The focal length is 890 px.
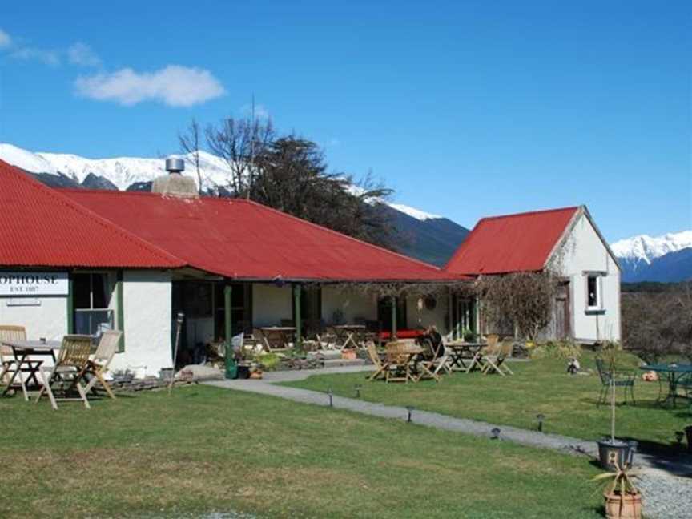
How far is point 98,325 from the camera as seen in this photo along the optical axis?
19062mm

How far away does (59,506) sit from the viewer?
7.48 meters

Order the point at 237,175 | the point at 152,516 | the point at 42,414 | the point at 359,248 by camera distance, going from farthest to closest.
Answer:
1. the point at 237,175
2. the point at 359,248
3. the point at 42,414
4. the point at 152,516

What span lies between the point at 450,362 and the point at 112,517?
15.6m

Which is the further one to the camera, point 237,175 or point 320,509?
point 237,175

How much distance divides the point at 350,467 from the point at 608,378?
26.5ft

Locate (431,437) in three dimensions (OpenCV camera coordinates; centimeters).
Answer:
(115, 241, 1199)

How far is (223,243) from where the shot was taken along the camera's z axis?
86.9 ft

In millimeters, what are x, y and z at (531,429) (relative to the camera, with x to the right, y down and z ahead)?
(2715, 2493, 12984)

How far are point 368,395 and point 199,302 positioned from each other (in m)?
9.65

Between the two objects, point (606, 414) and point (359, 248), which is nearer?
point (606, 414)

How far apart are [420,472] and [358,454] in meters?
1.05

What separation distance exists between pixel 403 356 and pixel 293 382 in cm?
246

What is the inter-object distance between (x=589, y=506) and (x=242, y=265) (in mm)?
17116

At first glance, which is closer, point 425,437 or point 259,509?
point 259,509

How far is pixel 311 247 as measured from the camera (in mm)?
28828

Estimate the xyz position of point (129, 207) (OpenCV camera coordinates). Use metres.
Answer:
(-6.64, -1.58, 27.17)

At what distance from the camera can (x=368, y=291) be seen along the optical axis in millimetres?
27219

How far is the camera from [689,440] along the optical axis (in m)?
11.5

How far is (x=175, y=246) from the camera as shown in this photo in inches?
966

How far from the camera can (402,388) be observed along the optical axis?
18031 millimetres

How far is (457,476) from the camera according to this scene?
954 centimetres

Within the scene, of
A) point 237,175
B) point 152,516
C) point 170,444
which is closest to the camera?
point 152,516
